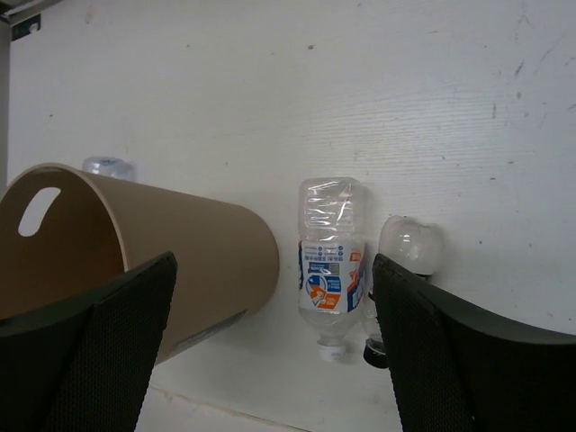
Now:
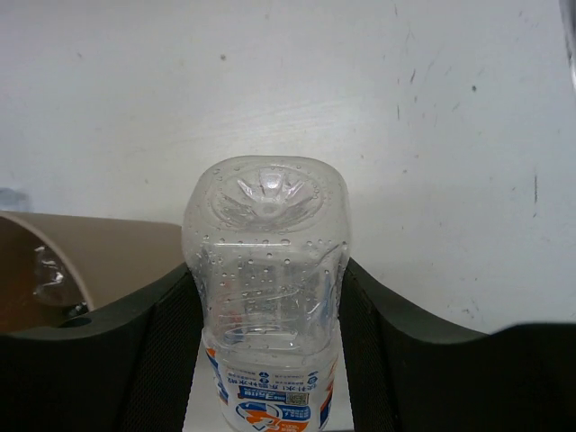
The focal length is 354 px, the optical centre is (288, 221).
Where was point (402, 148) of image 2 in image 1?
[493, 152]
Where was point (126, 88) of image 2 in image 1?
[221, 77]
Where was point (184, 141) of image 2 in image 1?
[264, 129]
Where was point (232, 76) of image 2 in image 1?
[317, 67]
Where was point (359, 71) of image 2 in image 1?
[453, 62]
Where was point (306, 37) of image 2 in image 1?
[398, 25]
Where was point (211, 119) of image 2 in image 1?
[292, 108]
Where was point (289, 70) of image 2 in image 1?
[375, 61]
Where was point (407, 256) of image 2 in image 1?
[481, 277]
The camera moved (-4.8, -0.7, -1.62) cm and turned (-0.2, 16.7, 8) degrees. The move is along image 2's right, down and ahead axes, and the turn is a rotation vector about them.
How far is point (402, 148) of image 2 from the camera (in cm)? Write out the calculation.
Match in image 1: (493, 152)
Lens distortion: small
With the camera's turn undone = (493, 152) rotated by (0.2, -16.7, -8) degrees = (363, 140)
Parallax in x = 363 - 402 = -39 px
Pixels from centre = 363 - 288 = 75 px
Depth = (focal length * move right - pixels from centre * move ahead) / parallax = (354 * (-4.8) - 75 * (-1.62)) / (-39) = (-1699.2 - (-121.5)) / (-39) = -1577.7 / (-39) = 40.5 cm
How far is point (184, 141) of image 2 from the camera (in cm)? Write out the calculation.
Match in image 1: (264, 129)
Lens distortion: small
With the camera's turn undone = (264, 129) rotated by (0.2, -16.7, -8) degrees = (141, 133)
Parallax in x = 141 - 184 = -43 px
Pixels from centre = 141 - 288 = -147 px
Depth = (focal length * move right - pixels from centre * move ahead) / parallax = (354 * (-4.8) - (-147) * (-1.62)) / (-43) = (-1699.2 - 238.14) / (-43) = -1937.34 / (-43) = 45.1 cm
